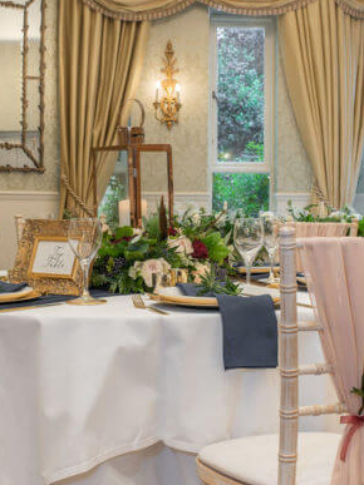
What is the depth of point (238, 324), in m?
1.983
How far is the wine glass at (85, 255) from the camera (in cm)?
222.5
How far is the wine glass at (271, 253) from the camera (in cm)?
236.3
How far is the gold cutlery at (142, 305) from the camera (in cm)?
214.7
